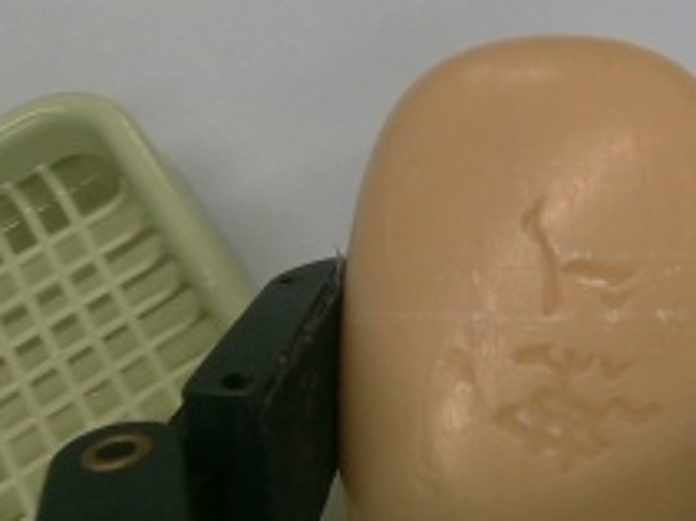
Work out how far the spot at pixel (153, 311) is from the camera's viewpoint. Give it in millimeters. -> 173 millimeters
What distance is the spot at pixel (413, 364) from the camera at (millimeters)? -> 75 millimeters
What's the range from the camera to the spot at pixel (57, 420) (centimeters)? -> 16.7 centimeters
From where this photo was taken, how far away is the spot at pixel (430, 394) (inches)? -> 2.9 inches
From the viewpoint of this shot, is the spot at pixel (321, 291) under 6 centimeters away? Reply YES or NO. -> NO
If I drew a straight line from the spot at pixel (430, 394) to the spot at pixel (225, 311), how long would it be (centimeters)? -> 8.6 centimeters
